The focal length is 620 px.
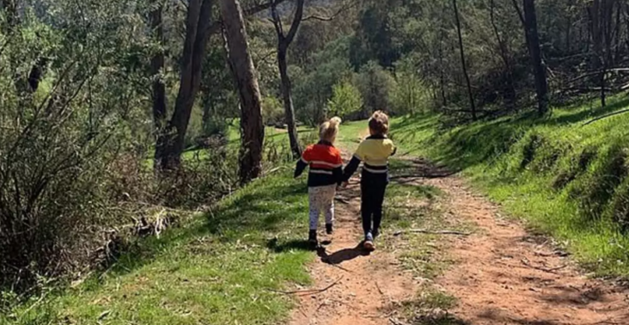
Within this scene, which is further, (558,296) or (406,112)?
(406,112)

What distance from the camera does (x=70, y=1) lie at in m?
7.58

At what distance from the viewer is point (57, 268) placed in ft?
24.8

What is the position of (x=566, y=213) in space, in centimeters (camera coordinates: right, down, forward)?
(352, 71, 872)

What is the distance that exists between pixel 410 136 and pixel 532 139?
59.4 feet

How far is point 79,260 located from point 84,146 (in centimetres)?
153

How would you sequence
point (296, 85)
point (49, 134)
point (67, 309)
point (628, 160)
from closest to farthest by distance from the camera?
point (67, 309), point (49, 134), point (628, 160), point (296, 85)

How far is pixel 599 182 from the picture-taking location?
8743 millimetres

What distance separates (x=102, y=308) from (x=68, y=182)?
100 inches

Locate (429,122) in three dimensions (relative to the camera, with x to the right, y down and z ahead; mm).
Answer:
(6821, -2376, 36996)

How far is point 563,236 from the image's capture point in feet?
26.5

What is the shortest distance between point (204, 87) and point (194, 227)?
1791 centimetres

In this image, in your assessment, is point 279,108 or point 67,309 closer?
point 67,309

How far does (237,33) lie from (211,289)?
30.0ft

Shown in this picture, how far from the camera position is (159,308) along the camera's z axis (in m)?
5.46

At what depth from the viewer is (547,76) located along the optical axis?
20925mm

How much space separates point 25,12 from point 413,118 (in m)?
41.4

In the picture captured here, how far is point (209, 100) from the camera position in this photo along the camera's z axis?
30.1m

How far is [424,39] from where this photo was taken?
154 feet

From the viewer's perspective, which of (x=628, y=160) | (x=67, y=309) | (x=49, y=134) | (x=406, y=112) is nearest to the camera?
(x=67, y=309)

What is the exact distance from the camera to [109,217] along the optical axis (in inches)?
340

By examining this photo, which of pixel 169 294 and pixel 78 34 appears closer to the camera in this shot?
pixel 169 294

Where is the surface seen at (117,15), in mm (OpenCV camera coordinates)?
(-2490, -1861, 7812)
